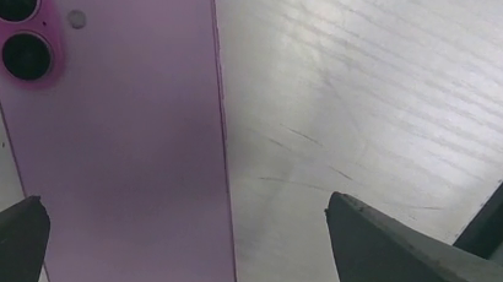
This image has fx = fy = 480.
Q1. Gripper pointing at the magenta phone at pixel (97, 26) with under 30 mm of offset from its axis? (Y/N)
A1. N

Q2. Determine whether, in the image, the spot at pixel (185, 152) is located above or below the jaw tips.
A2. Above.

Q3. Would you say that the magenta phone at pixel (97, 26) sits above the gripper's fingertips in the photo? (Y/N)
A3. Y.

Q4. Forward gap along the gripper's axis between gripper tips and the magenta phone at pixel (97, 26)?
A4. About 3.8 cm.

